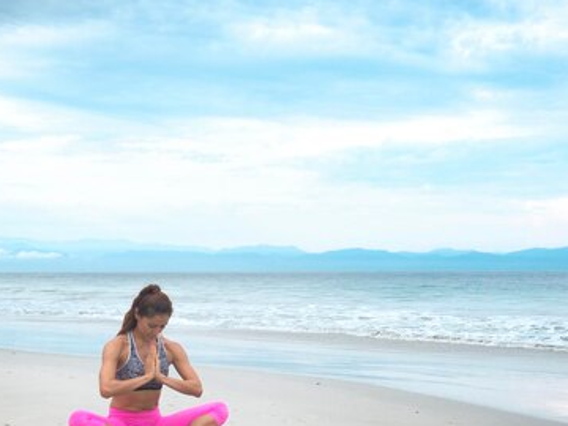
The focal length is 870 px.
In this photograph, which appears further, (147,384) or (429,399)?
(429,399)

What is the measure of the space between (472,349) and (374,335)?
485 cm

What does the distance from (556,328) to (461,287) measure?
5288cm

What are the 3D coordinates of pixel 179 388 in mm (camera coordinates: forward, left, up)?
(7110, 869, -1456)

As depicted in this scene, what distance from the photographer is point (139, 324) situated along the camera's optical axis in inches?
280

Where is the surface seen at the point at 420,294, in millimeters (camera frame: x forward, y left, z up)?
(65116, -10286, -6135)

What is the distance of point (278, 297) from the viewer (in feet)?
187

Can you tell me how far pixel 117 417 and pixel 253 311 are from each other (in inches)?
1249

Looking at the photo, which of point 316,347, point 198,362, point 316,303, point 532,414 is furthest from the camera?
point 316,303

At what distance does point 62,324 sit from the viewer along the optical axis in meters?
29.9

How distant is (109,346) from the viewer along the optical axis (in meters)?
7.13

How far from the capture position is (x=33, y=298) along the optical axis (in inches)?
2011

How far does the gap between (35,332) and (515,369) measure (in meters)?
14.9

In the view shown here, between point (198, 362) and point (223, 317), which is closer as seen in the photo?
point (198, 362)

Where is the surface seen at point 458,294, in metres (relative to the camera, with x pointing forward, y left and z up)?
(64.19, -12.95, -6.05)

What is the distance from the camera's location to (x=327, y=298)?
180 feet

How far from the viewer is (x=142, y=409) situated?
7.44 m

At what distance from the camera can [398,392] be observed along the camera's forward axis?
12.7 meters

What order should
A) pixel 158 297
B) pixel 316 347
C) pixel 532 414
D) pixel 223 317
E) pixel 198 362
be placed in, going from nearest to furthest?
pixel 158 297 → pixel 532 414 → pixel 198 362 → pixel 316 347 → pixel 223 317

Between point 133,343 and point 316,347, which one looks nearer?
point 133,343

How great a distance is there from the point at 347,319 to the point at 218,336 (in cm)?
864

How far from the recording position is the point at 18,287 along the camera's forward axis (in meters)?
75.4

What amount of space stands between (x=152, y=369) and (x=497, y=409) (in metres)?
5.82
